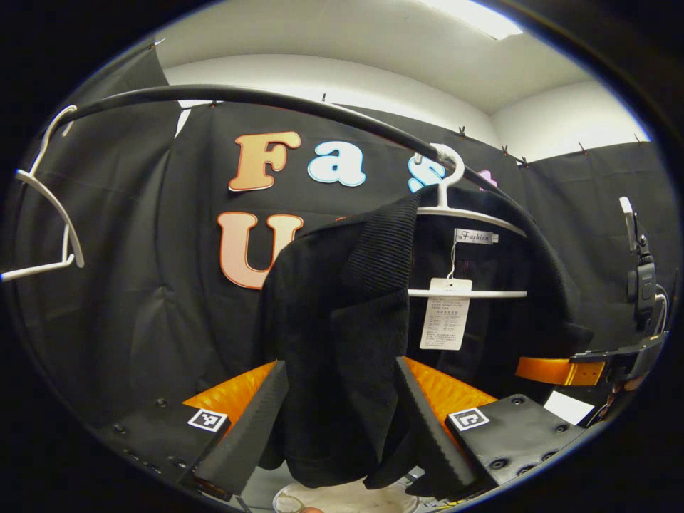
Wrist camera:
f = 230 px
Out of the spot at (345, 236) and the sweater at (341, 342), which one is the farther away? The spot at (345, 236) is further away.
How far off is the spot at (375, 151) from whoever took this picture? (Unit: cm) I'd estimate 97.0cm.
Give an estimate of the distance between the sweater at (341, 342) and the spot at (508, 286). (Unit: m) Best guess: 0.207m.
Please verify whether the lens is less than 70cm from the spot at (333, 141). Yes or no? no
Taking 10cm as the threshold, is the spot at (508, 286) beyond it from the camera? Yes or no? yes
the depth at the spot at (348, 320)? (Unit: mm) Roughly 201mm from the viewpoint.
